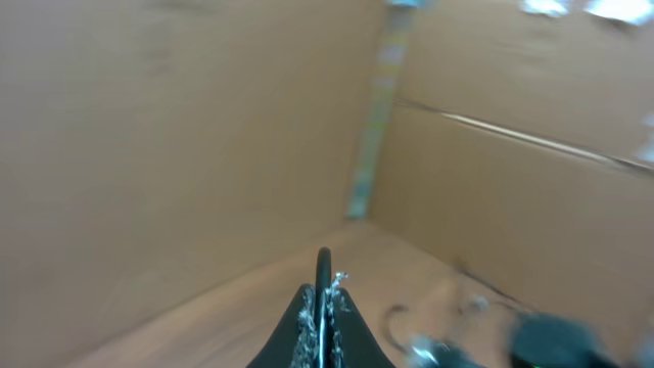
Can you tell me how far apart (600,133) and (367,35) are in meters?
0.602

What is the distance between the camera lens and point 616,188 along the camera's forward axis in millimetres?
712

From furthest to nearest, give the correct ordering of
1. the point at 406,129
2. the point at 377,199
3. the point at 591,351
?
the point at 377,199
the point at 406,129
the point at 591,351

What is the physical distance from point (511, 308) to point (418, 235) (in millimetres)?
325

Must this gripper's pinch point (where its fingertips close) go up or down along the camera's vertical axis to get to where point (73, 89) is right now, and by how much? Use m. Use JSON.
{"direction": "up", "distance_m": 0.171}

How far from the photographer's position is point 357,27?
2.846 ft

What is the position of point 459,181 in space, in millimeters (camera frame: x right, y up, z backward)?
(376, 9, -951)

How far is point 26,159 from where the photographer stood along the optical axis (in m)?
0.465

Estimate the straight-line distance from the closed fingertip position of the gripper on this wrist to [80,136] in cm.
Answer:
56.7

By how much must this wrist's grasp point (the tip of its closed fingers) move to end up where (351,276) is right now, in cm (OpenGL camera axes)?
(6.5, -22.6, -84.1)

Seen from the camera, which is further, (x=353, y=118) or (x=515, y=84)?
(x=353, y=118)

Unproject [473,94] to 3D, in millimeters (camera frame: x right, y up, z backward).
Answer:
(385, 238, -875)

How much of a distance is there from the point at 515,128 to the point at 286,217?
63.9 centimetres

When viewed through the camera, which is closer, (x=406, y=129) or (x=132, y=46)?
(x=132, y=46)

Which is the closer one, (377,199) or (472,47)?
(472,47)

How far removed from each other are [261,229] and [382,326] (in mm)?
386

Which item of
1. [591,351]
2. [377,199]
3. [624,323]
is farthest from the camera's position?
[377,199]

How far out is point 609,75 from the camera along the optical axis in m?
0.686

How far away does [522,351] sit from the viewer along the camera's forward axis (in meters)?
0.280

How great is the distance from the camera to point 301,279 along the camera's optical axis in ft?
2.937

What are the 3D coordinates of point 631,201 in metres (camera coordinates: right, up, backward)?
(0.645, -0.037, -0.700)

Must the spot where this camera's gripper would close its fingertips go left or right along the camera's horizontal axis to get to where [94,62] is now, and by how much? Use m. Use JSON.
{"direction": "left", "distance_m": 0.342}

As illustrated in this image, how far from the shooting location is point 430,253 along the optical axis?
42.00 inches

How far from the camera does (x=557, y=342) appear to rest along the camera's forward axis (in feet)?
0.913

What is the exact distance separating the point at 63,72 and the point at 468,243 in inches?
39.07

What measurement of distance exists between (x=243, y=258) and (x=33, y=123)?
1.728 feet

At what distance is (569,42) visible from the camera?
0.718 metres
